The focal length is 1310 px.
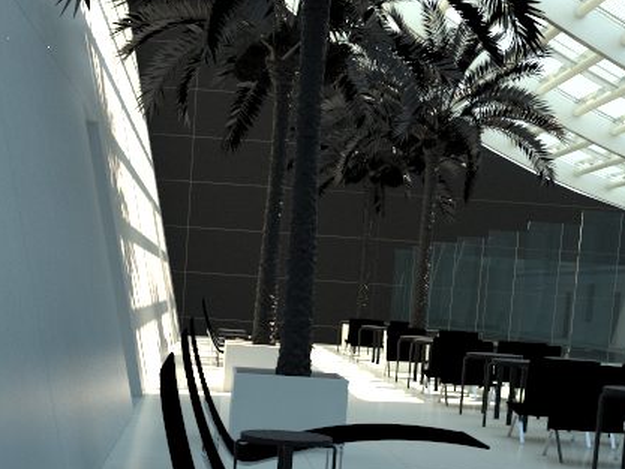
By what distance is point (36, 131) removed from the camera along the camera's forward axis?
29.6 feet

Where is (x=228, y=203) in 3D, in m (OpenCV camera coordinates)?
(-2.32, -0.84, 36.54)

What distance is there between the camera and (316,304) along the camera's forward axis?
36.6 meters

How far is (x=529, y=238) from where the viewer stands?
20147 millimetres

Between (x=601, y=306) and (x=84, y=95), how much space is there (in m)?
7.30

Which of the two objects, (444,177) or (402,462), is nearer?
(402,462)

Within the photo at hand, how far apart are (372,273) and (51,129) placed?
27.0m

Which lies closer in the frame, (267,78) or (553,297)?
(267,78)

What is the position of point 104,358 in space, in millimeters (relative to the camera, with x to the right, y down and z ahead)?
(-1797, 1060, 11190)

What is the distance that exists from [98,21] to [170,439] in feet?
55.0

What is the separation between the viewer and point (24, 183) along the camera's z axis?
7878 millimetres

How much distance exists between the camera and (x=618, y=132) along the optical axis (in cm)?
3019

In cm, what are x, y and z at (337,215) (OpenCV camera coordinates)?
(68, -50, 3677)

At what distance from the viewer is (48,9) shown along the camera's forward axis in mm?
11577

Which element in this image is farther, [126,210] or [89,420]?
[126,210]

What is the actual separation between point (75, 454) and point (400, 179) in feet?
84.4

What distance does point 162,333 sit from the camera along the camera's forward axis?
24.3 meters

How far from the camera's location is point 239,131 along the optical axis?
64.1 feet

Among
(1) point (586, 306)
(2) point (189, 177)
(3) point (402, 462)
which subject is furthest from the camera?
(2) point (189, 177)

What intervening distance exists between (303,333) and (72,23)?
4611 millimetres

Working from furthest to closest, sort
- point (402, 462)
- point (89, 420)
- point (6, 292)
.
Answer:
1. point (402, 462)
2. point (89, 420)
3. point (6, 292)

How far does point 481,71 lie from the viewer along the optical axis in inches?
995

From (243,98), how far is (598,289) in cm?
581
